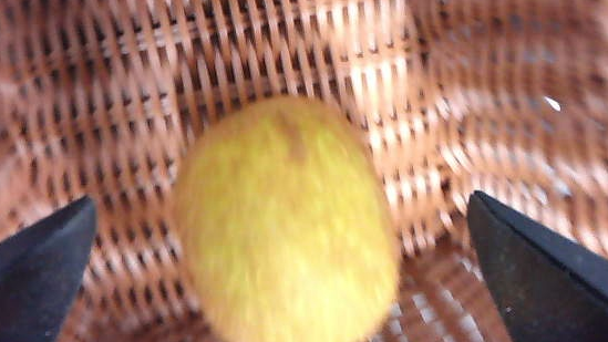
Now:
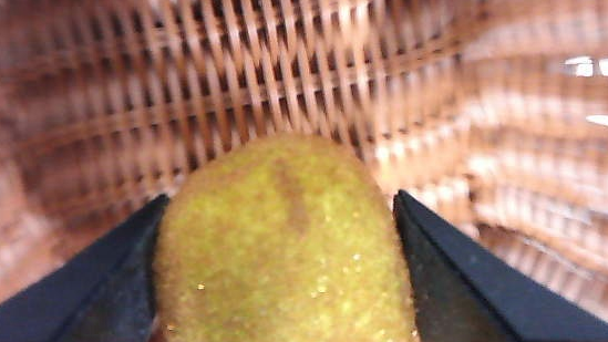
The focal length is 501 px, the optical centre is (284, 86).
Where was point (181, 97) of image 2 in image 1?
[175, 92]
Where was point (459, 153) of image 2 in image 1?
[429, 143]
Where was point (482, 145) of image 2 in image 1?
[448, 135]
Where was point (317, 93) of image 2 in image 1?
[299, 88]
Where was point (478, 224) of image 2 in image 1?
[452, 212]
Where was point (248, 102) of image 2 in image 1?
[236, 96]
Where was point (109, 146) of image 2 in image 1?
[107, 138]
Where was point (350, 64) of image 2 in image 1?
[328, 62]
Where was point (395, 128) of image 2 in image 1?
[372, 121]
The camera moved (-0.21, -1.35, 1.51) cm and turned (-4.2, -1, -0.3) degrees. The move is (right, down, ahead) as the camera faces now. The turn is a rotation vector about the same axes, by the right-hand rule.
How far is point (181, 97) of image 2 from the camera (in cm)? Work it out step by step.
Same point in image 1: (175, 92)
Lens distortion: small
Without the rotation = (175, 92) rotated by (4.2, 1, 0.3) degrees = (184, 55)
Shift in y = 55 - 97 = -42 px
Pixels from centre = 55 - 86 = -31 px
Depth = (focal length * move down - pixels from centre * move ahead) / shift = (501 * (-1.35) - (-31) * 1.51) / (-42) = (-676.35 - (-46.81)) / (-42) = -629.54 / (-42) = 15.0 cm
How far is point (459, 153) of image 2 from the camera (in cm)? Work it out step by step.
Same point in image 1: (429, 143)
Lens distortion: small
Without the rotation = (429, 143) rotated by (4.2, 1, 0.3) degrees = (437, 107)
Shift in y = 107 - 153 = -46 px
Pixels from centre = 107 - 86 = 21 px
Depth = (focal length * move down - pixels from centre * move ahead) / shift = (501 * (-1.35) - 21 * 1.51) / (-46) = (-676.35 - 31.71) / (-46) = -708.06 / (-46) = 15.4 cm
